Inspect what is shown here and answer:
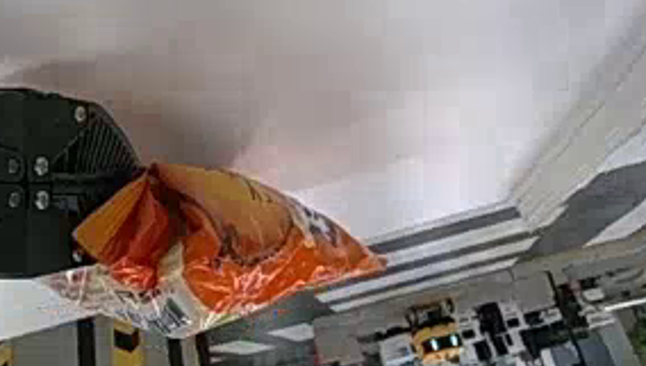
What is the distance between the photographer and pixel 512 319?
8.42 metres

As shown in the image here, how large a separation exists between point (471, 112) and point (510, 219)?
3.81 metres

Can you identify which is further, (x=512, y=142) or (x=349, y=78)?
(x=512, y=142)

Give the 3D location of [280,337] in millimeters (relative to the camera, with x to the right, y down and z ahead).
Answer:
(-642, 2324, 7403)

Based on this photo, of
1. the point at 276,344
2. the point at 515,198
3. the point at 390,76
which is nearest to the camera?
the point at 390,76

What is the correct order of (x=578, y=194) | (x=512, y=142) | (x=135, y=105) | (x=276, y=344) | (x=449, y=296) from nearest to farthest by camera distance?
(x=135, y=105), (x=512, y=142), (x=578, y=194), (x=449, y=296), (x=276, y=344)

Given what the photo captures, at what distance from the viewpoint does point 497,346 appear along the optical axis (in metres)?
8.83

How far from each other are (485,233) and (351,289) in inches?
60.18

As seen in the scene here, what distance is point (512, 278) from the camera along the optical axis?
6489 mm

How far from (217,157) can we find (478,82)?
18.2cm

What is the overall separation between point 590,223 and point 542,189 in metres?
4.95

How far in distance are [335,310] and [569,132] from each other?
19.108 feet

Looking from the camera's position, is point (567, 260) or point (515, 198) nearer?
point (515, 198)

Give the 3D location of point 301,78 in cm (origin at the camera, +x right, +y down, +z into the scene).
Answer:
(-1.3, -5.9, 27.7)

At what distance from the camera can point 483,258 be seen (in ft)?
16.80

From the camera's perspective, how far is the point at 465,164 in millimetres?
460

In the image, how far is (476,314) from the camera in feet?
28.01

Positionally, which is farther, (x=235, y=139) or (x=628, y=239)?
(x=628, y=239)

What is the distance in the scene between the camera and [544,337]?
8994 millimetres

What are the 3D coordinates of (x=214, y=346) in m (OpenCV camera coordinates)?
(-1.456, 2.199, 6.558)

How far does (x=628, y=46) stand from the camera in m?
0.33

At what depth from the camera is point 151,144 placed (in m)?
0.30

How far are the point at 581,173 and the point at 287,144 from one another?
266mm
